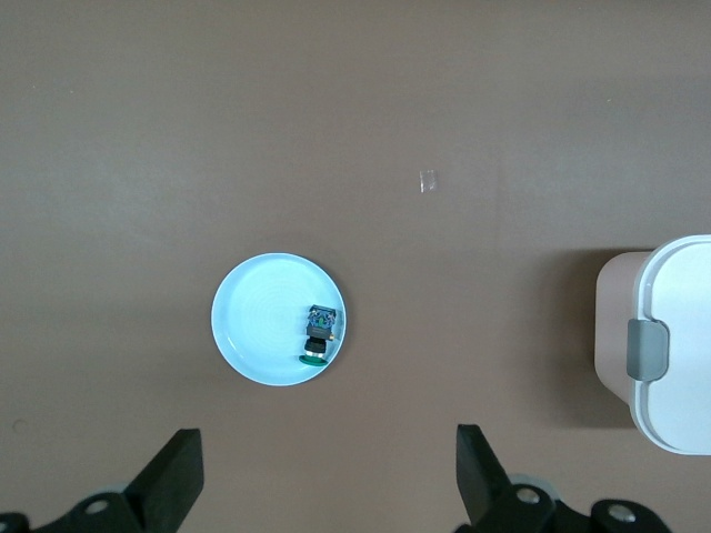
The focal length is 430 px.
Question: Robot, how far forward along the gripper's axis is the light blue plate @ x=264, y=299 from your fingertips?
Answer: roughly 431 mm

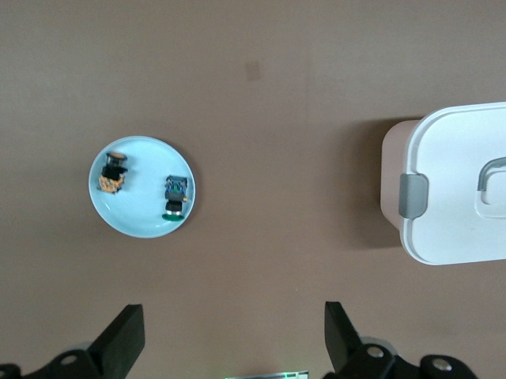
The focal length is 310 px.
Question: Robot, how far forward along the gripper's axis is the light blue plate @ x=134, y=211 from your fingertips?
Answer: roughly 396 mm

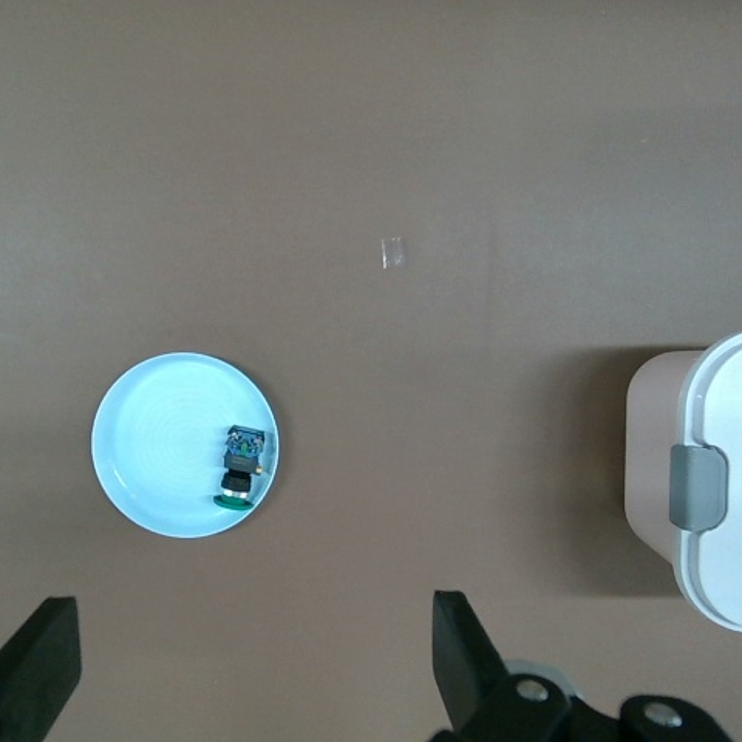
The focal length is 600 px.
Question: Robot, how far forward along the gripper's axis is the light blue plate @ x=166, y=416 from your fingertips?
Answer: roughly 431 mm

